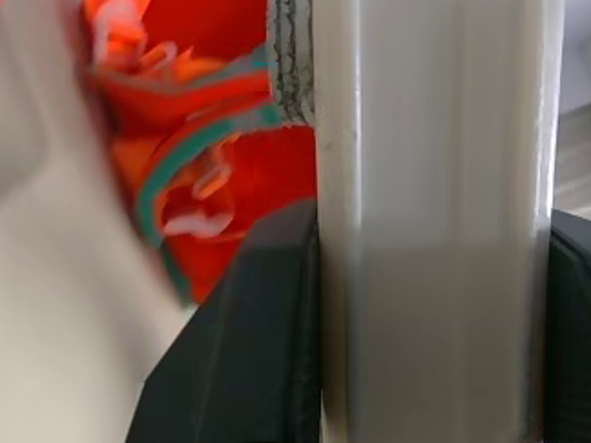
1. What's the 3D distance the spot at 4,86 to the spot at 383,81?
191 millimeters
2. From where this photo was taken, how far away is the spot at 475,243?
76 millimeters
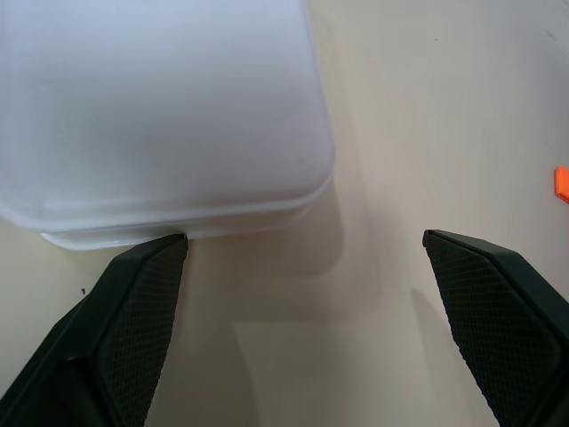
3. What's the 3D distance the spot at 246,333 to the spot at 285,408?
23 millimeters
4. From where this photo was taken, how far away is the spot at 407,294?
124 millimeters
